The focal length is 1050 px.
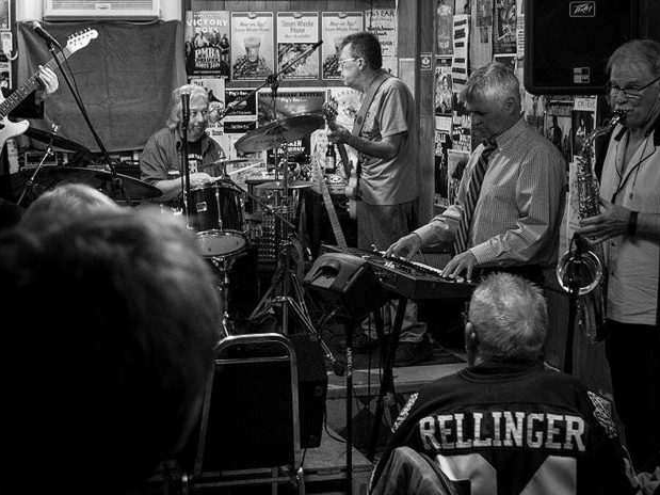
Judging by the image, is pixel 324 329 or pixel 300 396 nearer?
pixel 300 396

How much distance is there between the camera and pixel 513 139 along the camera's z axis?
440 cm

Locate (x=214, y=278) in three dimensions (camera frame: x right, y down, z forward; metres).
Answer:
(-0.11, 0.03, 0.97)

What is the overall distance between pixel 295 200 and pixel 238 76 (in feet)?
5.53

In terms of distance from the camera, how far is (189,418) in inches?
34.2

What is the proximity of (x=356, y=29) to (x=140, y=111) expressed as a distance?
1940 millimetres

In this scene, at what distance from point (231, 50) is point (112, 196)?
2.70 meters

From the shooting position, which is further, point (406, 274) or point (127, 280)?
point (406, 274)

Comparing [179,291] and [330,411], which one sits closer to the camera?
[179,291]

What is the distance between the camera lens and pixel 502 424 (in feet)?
8.20

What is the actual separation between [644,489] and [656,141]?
1.55m

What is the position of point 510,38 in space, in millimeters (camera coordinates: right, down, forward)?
(1060, -1226, 6173)

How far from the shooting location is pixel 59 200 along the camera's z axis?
2.14 metres

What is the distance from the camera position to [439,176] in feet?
24.8

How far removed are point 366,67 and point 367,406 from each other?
2291 millimetres

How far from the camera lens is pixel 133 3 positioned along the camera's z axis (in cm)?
851

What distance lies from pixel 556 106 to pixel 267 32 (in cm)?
368

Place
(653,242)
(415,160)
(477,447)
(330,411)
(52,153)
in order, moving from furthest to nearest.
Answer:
1. (52,153)
2. (415,160)
3. (330,411)
4. (653,242)
5. (477,447)

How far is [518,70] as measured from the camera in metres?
6.04

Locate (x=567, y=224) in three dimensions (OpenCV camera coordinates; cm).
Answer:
(126, -12, 555)

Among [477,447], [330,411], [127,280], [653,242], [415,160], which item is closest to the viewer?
[127,280]

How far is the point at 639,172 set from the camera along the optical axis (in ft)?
12.8

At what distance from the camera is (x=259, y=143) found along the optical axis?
6.64m
